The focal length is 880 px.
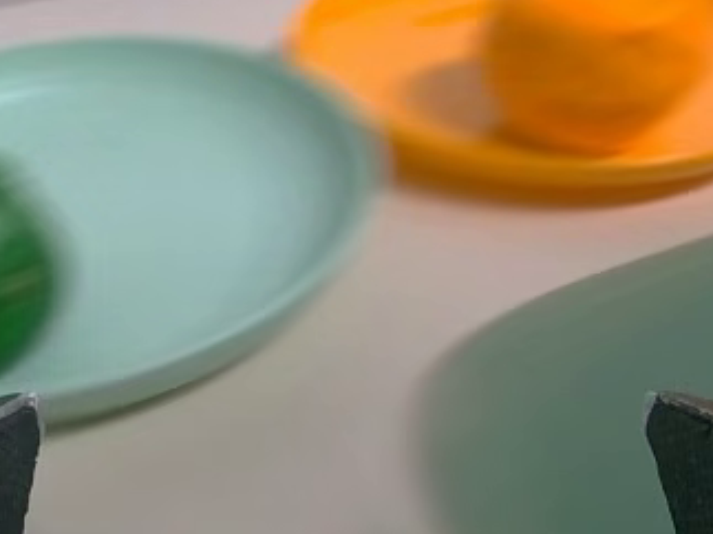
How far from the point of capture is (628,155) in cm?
30.3

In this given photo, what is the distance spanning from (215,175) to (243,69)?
6.5 cm

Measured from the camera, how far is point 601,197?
286 mm

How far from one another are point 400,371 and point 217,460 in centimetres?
5.2

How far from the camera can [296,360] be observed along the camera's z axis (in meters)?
0.222

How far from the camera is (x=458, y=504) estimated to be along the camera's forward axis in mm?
185

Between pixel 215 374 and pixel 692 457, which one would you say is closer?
pixel 692 457

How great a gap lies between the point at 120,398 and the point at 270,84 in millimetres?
161

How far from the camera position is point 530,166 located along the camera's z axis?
284 millimetres

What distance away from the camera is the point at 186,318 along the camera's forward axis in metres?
0.231

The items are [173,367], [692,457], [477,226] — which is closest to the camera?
[692,457]

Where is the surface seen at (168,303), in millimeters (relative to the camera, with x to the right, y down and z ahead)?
(-52, 10, 236)

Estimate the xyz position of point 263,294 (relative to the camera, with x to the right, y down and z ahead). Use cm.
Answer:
(-2.5, 0.8, 23.8)

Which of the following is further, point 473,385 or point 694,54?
point 694,54

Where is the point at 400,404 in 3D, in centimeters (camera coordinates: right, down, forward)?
(1.0, 3.3, 21.0)

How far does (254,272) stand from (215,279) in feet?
0.037

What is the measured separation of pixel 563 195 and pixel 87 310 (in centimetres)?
15.2

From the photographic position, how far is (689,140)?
307 mm

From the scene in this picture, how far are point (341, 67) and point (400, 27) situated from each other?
48 mm

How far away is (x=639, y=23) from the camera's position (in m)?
0.274

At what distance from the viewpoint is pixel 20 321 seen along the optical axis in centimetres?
21.3

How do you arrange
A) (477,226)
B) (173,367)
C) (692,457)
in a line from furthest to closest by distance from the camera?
(477,226), (173,367), (692,457)
